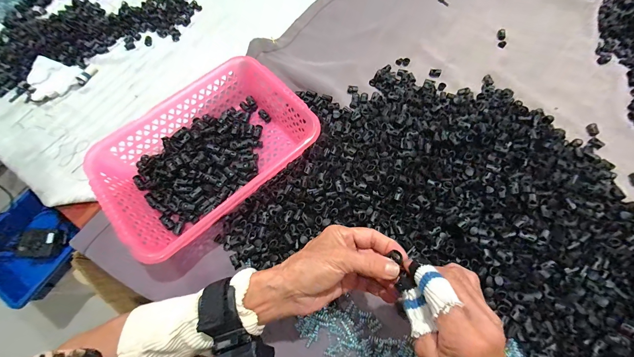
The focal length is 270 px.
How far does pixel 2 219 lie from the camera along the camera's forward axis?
2.365 ft

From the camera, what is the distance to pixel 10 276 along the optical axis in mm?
694

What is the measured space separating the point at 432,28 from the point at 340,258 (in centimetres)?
55.9

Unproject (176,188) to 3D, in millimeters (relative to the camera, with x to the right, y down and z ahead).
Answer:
(-227, 16, 432)

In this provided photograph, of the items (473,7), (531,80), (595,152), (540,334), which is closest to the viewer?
(540,334)

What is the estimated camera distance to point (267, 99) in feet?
1.592

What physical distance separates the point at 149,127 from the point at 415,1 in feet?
1.992

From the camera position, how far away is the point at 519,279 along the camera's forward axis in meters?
0.342

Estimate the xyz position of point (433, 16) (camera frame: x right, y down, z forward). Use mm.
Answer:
(255, -354, 583)

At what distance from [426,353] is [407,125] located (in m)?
0.321

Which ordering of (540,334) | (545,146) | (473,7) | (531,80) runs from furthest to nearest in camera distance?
(473,7) > (531,80) > (545,146) > (540,334)

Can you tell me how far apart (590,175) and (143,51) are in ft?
2.805

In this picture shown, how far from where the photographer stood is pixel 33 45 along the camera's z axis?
590 mm

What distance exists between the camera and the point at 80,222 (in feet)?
1.455

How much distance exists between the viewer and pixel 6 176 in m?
1.013

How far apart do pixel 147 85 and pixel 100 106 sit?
0.094 m

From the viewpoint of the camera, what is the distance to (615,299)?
33.6 cm

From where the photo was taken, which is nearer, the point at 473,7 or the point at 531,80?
the point at 531,80

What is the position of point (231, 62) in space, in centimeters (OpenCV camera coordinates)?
(-14.9, -20.1, 46.3)

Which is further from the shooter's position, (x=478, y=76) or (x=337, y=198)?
(x=478, y=76)

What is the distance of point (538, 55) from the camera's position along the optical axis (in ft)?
1.708

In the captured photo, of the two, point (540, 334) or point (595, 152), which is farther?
point (595, 152)

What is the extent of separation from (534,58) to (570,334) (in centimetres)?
47.4
